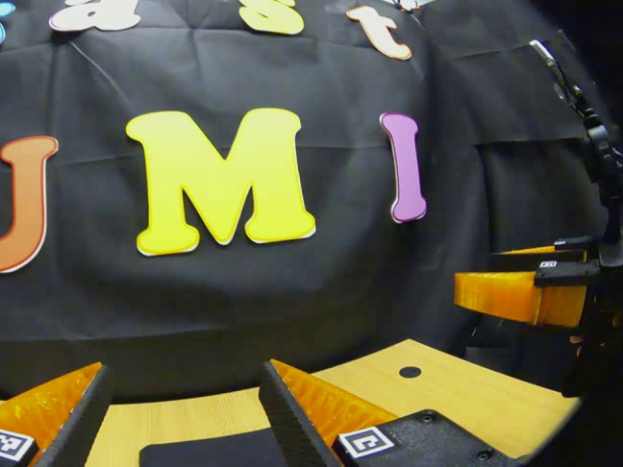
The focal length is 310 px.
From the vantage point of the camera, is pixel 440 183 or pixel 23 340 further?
pixel 440 183

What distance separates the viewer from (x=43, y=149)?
37.1 cm

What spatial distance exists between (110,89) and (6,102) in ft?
0.781

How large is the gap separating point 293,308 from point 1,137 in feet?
2.279

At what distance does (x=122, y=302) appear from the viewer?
16.85 inches

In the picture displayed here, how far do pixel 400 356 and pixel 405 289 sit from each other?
17.5 centimetres

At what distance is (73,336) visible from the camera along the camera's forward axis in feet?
1.246

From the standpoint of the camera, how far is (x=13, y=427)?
4.2 centimetres

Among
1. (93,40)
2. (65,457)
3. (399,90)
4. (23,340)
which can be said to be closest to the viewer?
(65,457)

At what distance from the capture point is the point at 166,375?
463 millimetres

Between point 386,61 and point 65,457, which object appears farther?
point 386,61

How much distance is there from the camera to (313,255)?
1.927 ft

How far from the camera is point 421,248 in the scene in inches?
29.30

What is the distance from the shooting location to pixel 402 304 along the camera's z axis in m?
0.723

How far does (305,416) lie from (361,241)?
55.9 centimetres

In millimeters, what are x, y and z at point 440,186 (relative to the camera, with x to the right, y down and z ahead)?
(360, -136, 774)

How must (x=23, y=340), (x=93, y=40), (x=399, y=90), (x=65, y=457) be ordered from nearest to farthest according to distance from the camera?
(x=65, y=457), (x=23, y=340), (x=93, y=40), (x=399, y=90)

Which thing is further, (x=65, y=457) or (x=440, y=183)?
(x=440, y=183)

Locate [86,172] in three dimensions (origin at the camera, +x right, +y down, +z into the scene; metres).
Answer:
(-0.372, -0.128, 0.409)

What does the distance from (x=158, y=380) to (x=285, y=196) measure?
458 millimetres

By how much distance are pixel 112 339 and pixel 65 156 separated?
1.279ft

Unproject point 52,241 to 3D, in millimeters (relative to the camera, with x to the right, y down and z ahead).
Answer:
(-421, 13, 374)

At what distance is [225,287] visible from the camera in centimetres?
51.0
